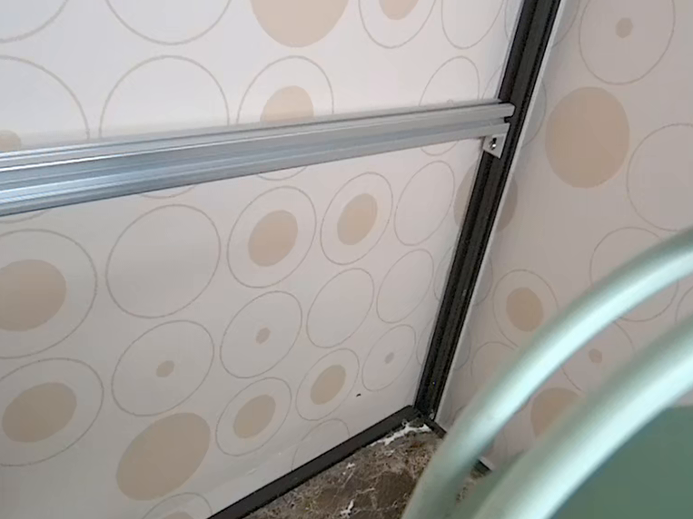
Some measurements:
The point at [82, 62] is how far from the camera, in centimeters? The depth is 42.8 cm.
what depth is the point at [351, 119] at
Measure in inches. The depth is 22.8 in.
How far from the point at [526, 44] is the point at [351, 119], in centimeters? My estimate is 26.0 cm.
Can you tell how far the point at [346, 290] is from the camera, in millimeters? The depth is 722 mm.
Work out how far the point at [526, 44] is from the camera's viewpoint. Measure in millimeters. Estimated at 706 mm.
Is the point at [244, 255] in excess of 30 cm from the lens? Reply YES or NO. YES
